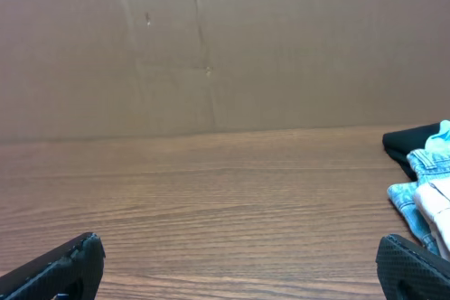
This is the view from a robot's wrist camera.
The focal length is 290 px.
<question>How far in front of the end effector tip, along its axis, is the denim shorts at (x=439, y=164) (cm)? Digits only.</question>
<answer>25.3</answer>
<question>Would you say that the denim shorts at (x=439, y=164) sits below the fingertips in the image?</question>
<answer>no</answer>
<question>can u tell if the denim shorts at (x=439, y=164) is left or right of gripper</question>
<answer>right</answer>
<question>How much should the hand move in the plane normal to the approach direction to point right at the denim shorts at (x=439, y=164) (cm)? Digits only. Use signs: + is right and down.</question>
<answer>(25.1, 10.7)</answer>
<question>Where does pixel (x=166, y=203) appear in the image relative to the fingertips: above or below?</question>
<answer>above</answer>
